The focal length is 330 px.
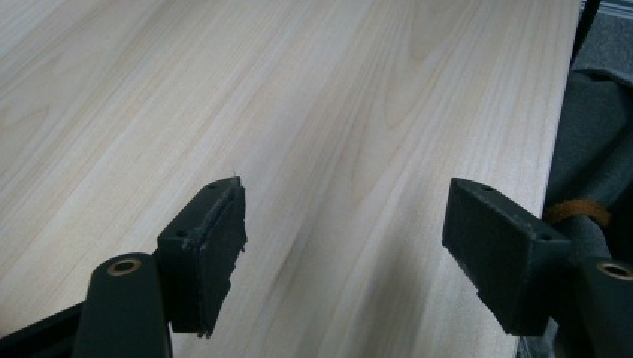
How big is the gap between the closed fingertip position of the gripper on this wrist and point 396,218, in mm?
32

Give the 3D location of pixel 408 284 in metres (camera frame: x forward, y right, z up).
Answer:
(0.123, 0.035, -0.040)

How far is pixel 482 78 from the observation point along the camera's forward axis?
159mm

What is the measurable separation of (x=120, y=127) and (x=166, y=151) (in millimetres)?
31

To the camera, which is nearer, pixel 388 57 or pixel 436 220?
pixel 436 220

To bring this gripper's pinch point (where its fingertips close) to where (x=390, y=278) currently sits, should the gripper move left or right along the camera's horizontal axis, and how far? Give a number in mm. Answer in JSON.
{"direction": "right", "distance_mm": 19}

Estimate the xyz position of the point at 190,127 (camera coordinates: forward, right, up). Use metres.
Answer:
(0.158, -0.062, 0.025)

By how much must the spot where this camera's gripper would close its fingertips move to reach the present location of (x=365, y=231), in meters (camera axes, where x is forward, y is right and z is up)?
(0.018, 0.010, -0.014)

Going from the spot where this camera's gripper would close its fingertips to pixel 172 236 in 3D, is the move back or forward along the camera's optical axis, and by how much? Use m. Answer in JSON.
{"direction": "back", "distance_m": 0.048}

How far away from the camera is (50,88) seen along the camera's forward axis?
0.574 feet

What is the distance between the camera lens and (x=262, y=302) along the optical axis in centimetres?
12.3

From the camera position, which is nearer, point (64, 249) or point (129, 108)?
point (64, 249)

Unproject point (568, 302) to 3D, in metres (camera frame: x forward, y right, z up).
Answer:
(0.066, 0.052, -0.025)

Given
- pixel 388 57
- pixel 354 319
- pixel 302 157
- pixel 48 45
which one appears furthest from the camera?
pixel 48 45

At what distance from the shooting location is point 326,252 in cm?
12.9

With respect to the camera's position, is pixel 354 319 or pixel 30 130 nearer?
pixel 354 319

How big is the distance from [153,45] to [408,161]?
155 mm

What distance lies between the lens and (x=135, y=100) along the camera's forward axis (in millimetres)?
167

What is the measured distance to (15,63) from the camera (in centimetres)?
18.5

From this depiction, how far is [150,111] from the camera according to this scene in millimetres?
164

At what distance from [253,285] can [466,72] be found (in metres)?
0.142

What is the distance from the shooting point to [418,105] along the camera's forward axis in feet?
0.508

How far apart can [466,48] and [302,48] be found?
86 millimetres

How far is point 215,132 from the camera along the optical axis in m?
0.156

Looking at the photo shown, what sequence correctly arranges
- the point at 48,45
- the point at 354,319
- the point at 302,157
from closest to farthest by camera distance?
the point at 354,319 → the point at 302,157 → the point at 48,45

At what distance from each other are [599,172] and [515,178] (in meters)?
0.138

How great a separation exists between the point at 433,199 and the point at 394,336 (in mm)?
56
